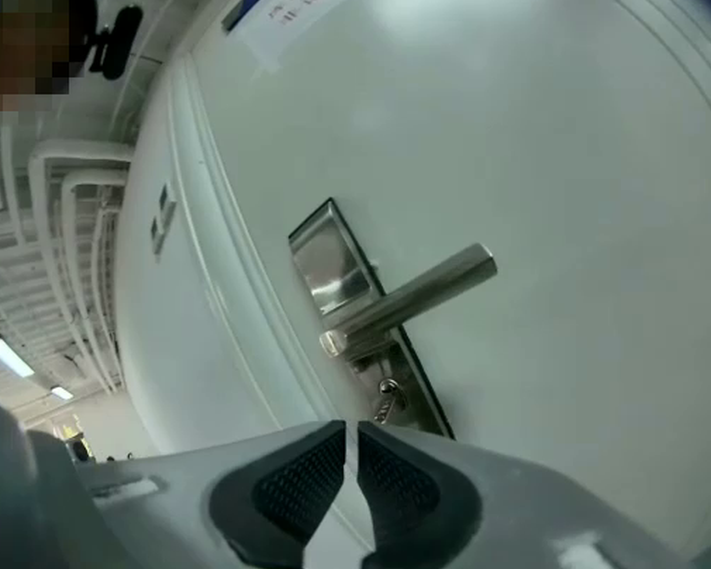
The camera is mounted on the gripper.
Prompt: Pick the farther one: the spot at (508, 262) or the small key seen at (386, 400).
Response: the small key seen at (386, 400)

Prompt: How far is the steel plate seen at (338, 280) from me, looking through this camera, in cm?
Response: 20.2cm

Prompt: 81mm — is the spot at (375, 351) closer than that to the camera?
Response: no

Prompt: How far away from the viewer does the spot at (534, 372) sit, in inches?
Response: 5.3in

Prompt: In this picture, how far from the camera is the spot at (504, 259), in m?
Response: 0.143m

